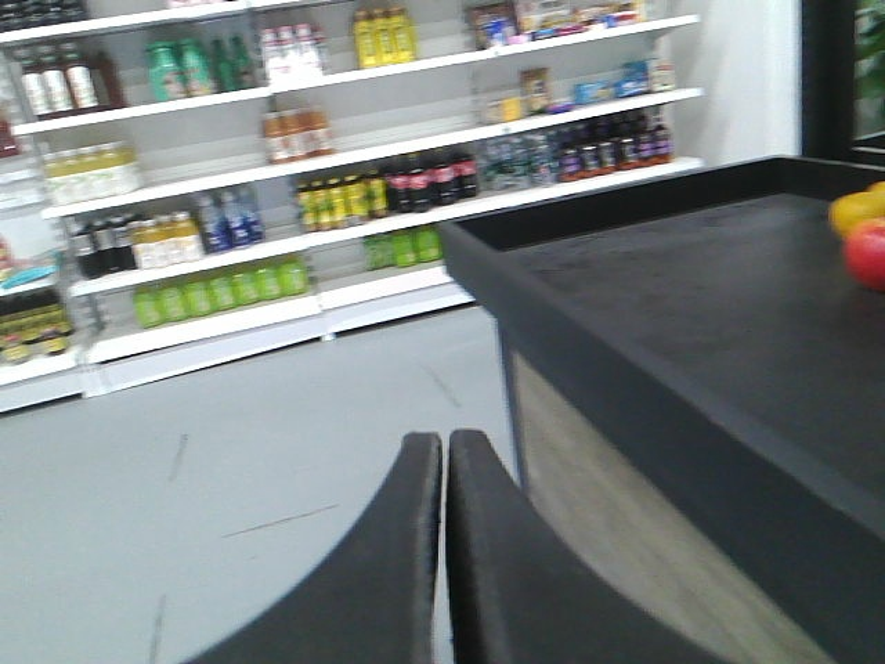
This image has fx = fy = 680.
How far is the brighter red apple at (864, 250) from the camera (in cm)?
84.7
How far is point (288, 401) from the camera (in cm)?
237.9
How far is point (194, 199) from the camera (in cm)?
286.0
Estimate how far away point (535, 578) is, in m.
0.080
